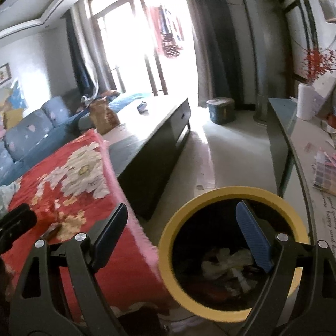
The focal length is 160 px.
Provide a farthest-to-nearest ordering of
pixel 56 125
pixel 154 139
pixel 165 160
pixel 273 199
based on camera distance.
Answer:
1. pixel 56 125
2. pixel 165 160
3. pixel 154 139
4. pixel 273 199

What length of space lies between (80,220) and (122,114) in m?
1.286

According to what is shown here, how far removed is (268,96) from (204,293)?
1.688m

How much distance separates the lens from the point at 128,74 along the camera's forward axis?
7.725ft

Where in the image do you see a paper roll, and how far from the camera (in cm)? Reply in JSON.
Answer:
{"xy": [305, 102], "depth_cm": 53.4}

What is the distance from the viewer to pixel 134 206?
0.754 meters

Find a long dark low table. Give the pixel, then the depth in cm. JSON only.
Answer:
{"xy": [154, 145], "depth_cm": 89.4}

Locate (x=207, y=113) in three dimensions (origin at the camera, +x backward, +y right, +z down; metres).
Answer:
(-1.960, 0.502, -0.717)

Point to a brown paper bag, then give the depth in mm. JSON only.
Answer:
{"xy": [102, 113], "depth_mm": 1026}

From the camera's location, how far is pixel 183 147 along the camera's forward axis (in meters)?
1.476

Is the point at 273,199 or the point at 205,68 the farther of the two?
the point at 205,68

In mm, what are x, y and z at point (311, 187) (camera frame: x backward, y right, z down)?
(-315, 407, 60)

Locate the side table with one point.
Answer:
(316, 202)

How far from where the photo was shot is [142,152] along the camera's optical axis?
0.777 m

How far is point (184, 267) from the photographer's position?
13.16 inches

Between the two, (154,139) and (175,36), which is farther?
(175,36)

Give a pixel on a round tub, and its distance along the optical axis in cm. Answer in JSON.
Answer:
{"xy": [220, 110], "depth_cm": 155.2}

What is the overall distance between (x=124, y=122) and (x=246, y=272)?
1.192 meters

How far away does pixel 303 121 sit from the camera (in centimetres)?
57.2

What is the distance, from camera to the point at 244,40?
3.892 ft

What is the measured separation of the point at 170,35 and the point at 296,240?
2.963 meters

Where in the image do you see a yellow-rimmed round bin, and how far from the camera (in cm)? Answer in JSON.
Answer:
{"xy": [193, 206], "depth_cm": 31.5}

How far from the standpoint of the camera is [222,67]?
4.774 ft
